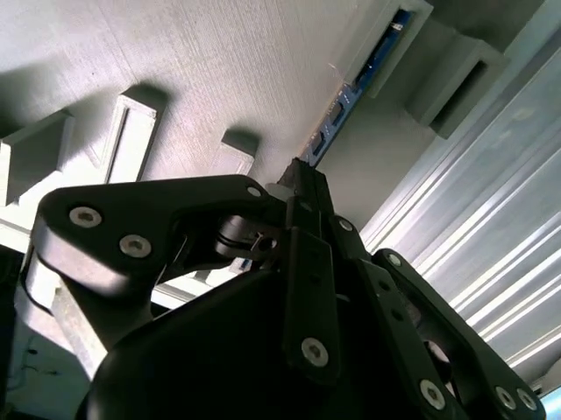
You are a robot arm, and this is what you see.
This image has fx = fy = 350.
<question>Estimate the camera's range to the spot at pixel x=504, y=265.
a. 21.3 cm
b. 70.8 cm
c. 38.9 cm</question>
<answer>a</answer>
<question>Please compare the spot at pixel x=152, y=322 and the spot at pixel x=298, y=15 and say which is nearer to the camera.
a. the spot at pixel x=152, y=322
b. the spot at pixel x=298, y=15</question>
<answer>a</answer>
<question>What is the depth value of the spot at pixel x=104, y=61?
a. 7.4 cm
b. 15.1 cm
c. 30.6 cm
d. 3.7 cm</question>
<answer>b</answer>
